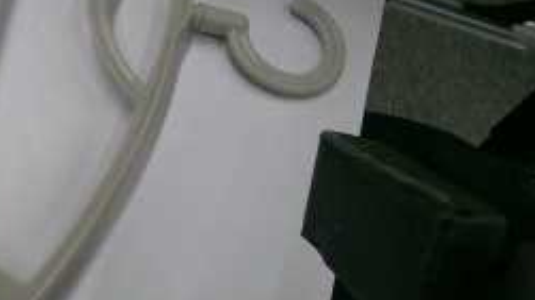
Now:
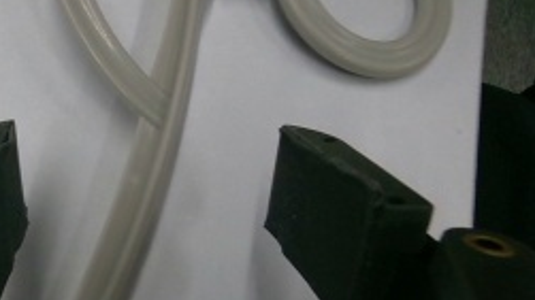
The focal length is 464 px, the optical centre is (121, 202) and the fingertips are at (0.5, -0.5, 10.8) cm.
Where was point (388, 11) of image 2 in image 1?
[306, 56]
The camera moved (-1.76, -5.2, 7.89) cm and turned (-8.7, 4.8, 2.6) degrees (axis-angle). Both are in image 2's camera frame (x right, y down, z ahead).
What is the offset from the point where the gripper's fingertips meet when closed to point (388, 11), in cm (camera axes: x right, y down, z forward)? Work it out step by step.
Same point in image 1: (306, 56)
Lens distortion: small
Corrected for the turn = (306, 56) rotated by (8.7, -4.8, -2.6) degrees = (264, -28)
Disparity in x = 264 - 388 = -124 px
Pixels from centre = 264 - 121 = 143 px
Depth = (focal length * move right - pixels from centre * move ahead) / disparity = (464 * (-1.76) - 143 * 7.89) / (-124) = (-816.64 - 1128.27) / (-124) = -1944.91 / (-124) = 15.7 cm
Right of the camera = (x - centre x) * depth / focal length = (388 - 121) * 15.7 / 464 = 9.0 cm
Down from the camera = (y - centre y) * depth / focal length = (11 - 202) * 15.7 / 464 = -6.5 cm
Offset = (right, down, depth) - fingertips = (9.0, -6.5, 15.7) - (0.5, -0.5, 10.8) = (8.5, -6.0, 4.9) cm
Between the fingers? no
